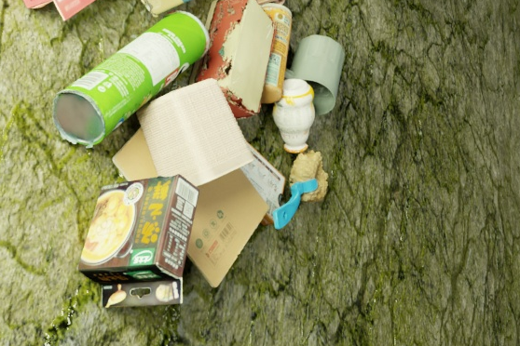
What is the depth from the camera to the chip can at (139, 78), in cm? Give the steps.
Edge pixels: (58, 132), (206, 28)
Real size across the line of sight ~ 21.0 cm
Apparent size = sqrt((206 - 58)**2 + (132 - 28)**2) = 181 px
Focal length ~ 860 px
Depth = focal length * real size / apparent size = 860 * 21.0 / 181 = 99.8 cm
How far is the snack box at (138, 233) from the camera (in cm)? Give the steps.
Edge pixels: (138, 180), (138, 306)
Real size across the line of sight ~ 13.5 cm
Apparent size = 306 - 180 = 126 px
Depth = focal length * real size / apparent size = 860 * 13.5 / 126 = 92.1 cm
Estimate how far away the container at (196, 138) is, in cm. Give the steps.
Edge pixels: (172, 90), (212, 180)
Real size across the line of sight ~ 11.6 cm
Apparent size = sqrt((212 - 172)**2 + (180 - 90)**2) = 98 px
Depth = focal length * real size / apparent size = 860 * 11.6 / 98 = 101.8 cm
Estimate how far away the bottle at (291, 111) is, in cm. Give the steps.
Edge pixels: (303, 79), (285, 150)
Real size across the line of sight ~ 10.9 cm
Apparent size = sqrt((303 - 285)**2 + (150 - 79)**2) = 73 px
Depth = focal length * real size / apparent size = 860 * 10.9 / 73 = 128.4 cm
